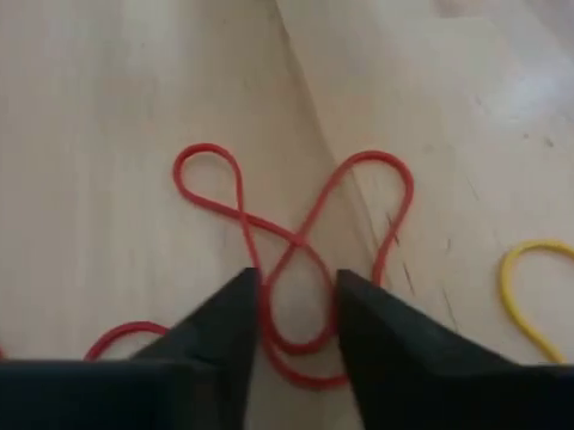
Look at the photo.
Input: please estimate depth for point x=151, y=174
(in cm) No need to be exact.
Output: approximately 12 centimeters
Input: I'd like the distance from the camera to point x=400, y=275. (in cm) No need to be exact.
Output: approximately 12 centimeters
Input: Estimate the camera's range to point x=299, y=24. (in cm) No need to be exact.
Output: approximately 16 centimeters
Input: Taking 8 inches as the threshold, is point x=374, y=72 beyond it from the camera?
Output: nope
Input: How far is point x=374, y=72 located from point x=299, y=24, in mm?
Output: approximately 38 millimeters
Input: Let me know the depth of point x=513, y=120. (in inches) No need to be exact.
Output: approximately 6 inches
